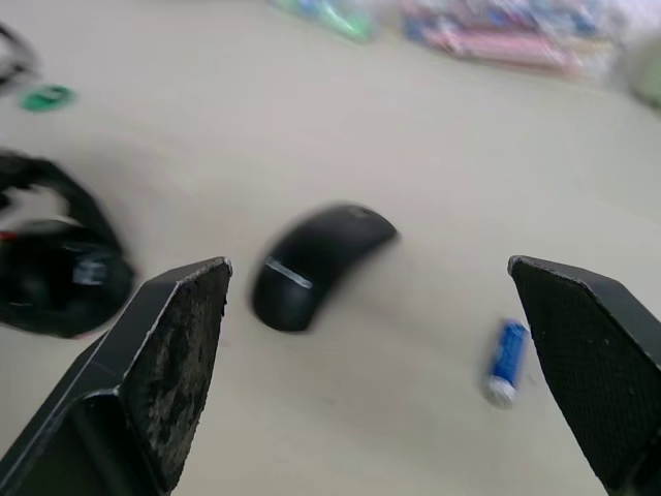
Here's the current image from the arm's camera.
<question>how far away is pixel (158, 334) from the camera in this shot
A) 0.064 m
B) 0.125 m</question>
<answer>A)</answer>
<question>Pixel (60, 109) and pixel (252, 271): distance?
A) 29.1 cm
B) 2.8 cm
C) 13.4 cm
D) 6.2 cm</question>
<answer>A)</answer>
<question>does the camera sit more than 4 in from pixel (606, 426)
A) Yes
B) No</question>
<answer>B)</answer>
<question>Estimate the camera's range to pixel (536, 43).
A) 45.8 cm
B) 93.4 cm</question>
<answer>A)</answer>
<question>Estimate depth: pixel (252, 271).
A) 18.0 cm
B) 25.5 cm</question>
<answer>B)</answer>
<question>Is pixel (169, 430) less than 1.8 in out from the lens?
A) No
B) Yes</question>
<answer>A)</answer>
